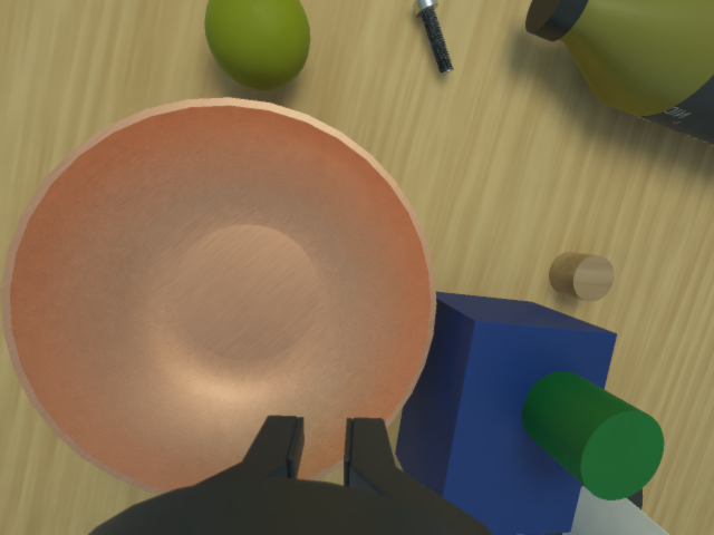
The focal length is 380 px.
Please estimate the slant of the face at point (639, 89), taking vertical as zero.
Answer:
About 18°.
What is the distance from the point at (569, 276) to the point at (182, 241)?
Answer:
About 22 centimeters.
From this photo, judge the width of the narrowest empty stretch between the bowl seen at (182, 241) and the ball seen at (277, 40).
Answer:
About 2 centimeters.
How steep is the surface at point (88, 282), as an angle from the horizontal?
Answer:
About 47°.
